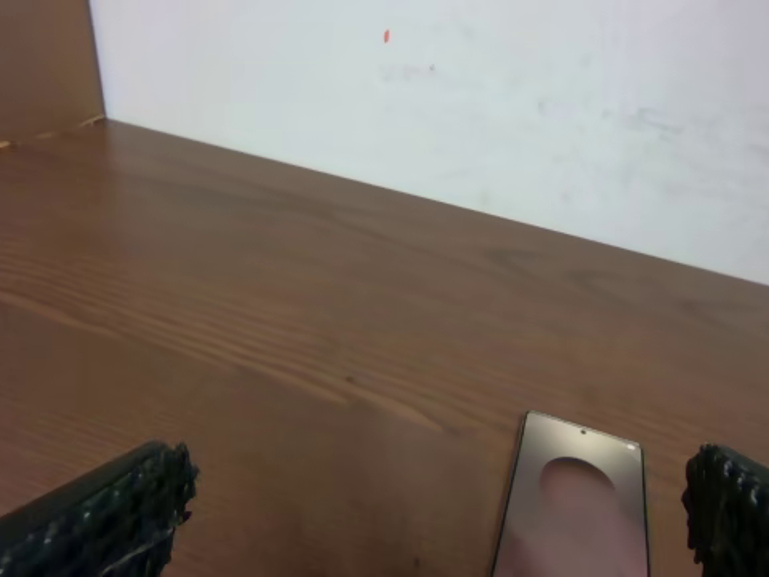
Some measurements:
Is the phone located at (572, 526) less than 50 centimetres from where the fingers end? Yes
